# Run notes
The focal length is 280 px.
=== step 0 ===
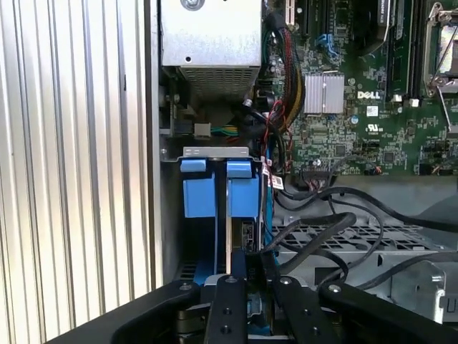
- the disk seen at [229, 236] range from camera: 20.2 centimetres
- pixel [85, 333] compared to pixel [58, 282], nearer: pixel [85, 333]
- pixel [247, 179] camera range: 19.2 centimetres
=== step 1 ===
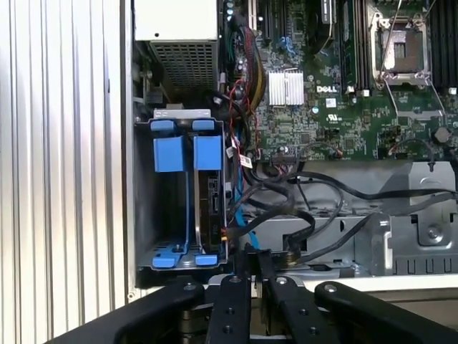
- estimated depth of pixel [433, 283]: 21.1 centimetres
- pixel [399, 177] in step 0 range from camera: 34.8 centimetres
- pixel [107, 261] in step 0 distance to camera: 34.6 centimetres
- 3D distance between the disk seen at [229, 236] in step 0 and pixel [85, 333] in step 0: 13.1 centimetres
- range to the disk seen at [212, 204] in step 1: 22.3 centimetres
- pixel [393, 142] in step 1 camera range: 37.0 centimetres
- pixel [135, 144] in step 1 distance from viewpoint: 22.3 centimetres
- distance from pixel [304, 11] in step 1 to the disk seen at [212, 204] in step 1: 29.7 centimetres
